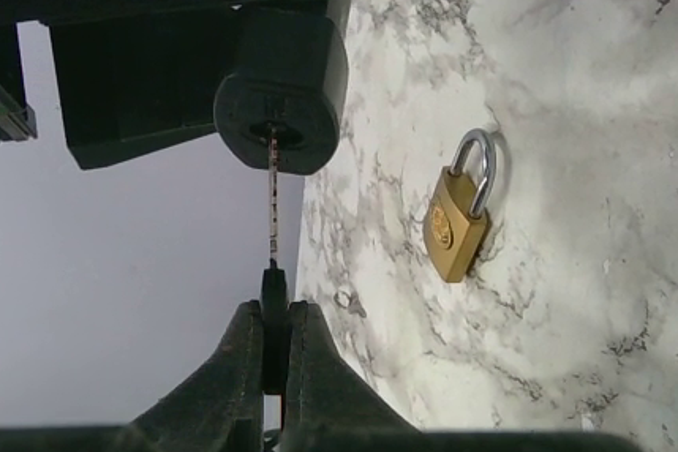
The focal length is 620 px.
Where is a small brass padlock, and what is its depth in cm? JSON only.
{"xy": [457, 223], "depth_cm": 23.3}
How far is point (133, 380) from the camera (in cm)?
71.7
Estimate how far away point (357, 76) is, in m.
0.43
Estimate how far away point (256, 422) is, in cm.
8.8
